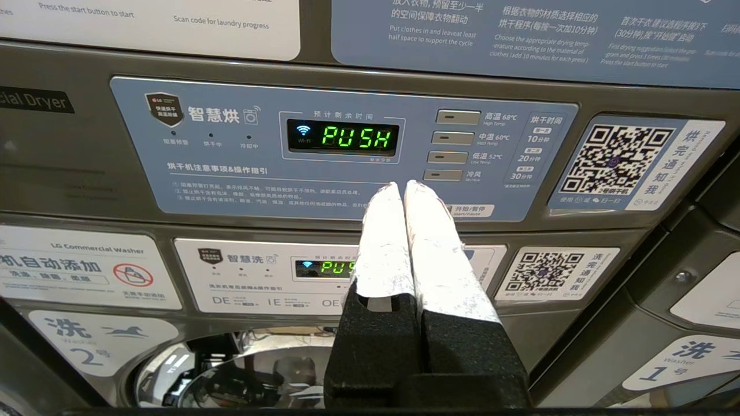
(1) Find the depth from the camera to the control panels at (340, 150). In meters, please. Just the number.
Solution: 0.25
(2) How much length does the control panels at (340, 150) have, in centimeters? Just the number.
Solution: 28
